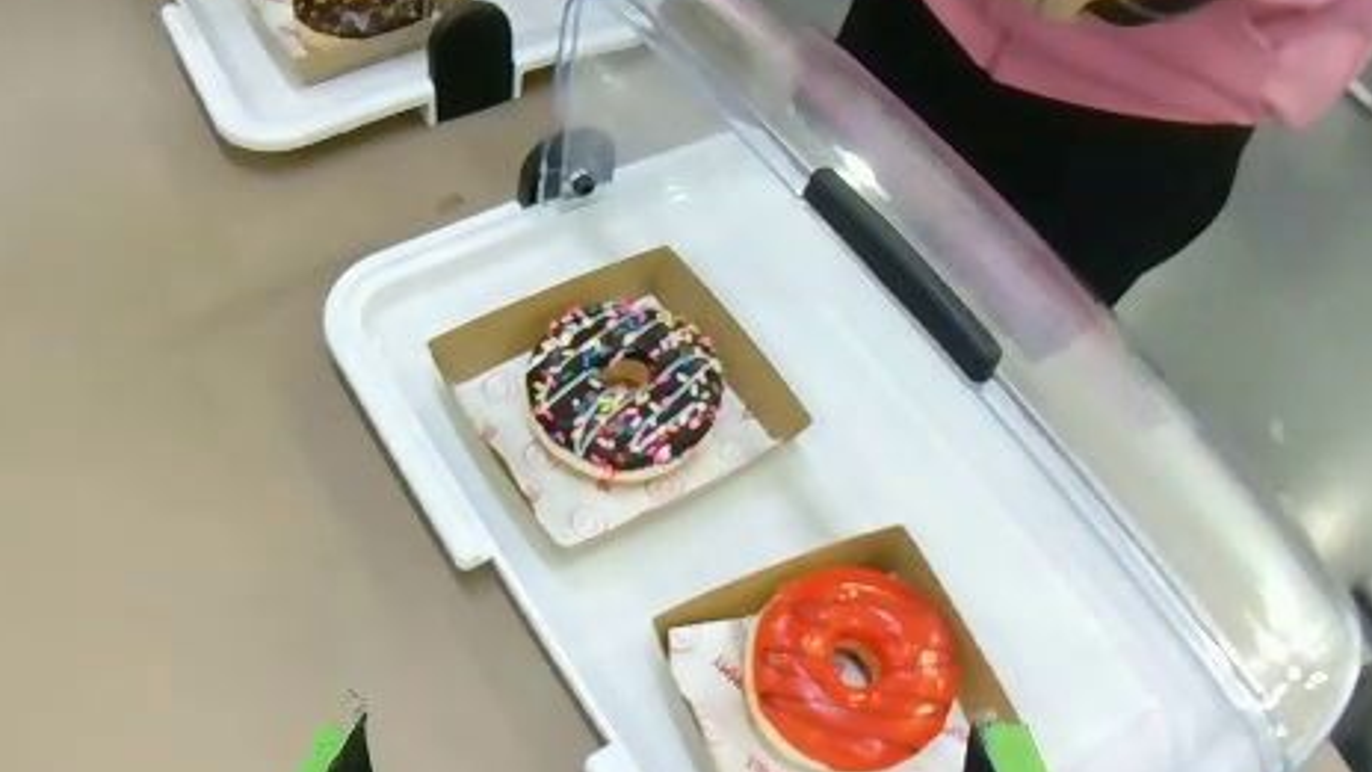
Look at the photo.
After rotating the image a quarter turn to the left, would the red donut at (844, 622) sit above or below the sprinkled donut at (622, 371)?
above
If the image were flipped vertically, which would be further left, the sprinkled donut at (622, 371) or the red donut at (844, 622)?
the sprinkled donut
